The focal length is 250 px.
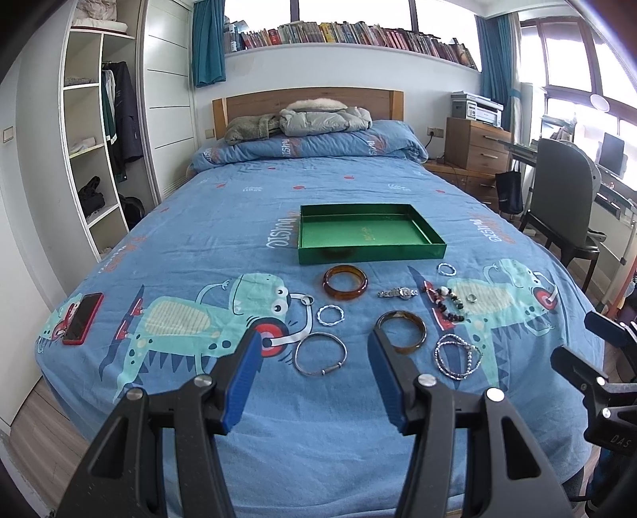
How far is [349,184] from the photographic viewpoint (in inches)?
35.05

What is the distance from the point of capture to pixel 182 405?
6.0 cm

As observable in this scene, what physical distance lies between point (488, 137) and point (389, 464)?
2.192 meters

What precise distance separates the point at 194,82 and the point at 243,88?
465mm

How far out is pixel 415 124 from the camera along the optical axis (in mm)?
1742

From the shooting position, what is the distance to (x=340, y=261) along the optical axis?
45.8 centimetres

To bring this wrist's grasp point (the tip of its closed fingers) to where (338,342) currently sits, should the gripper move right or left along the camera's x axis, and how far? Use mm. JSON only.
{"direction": "right", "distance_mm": 32}

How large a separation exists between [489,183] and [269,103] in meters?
1.948

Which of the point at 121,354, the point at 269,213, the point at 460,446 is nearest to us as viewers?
the point at 460,446

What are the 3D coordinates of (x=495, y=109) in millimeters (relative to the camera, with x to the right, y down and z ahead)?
(1539, -1360, 1320)

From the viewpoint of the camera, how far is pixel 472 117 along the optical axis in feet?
4.598

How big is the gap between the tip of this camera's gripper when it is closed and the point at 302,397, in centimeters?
18.4

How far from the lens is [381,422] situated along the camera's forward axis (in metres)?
0.238

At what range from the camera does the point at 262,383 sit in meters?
0.281

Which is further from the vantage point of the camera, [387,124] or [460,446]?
[387,124]

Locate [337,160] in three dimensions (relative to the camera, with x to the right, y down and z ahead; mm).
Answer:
(130, -631, 1328)

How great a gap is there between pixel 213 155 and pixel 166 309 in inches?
52.22

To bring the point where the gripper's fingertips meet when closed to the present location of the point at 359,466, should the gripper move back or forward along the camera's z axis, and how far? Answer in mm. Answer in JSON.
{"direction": "forward", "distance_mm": 62}

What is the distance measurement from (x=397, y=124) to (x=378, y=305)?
1663 millimetres

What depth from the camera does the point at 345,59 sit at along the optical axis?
4.721 feet

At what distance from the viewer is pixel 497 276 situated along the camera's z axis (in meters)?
0.406

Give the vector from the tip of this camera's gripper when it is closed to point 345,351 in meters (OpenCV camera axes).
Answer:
(0.040, 0.076, 0.180)

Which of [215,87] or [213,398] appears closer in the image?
[213,398]

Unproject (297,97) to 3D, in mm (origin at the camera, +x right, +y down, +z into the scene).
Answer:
(-139, -1356, 1589)

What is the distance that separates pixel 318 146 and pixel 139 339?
1.417m

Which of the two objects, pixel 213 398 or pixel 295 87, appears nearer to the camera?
pixel 213 398

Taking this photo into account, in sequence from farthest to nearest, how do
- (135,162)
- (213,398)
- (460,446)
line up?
(135,162) > (460,446) > (213,398)
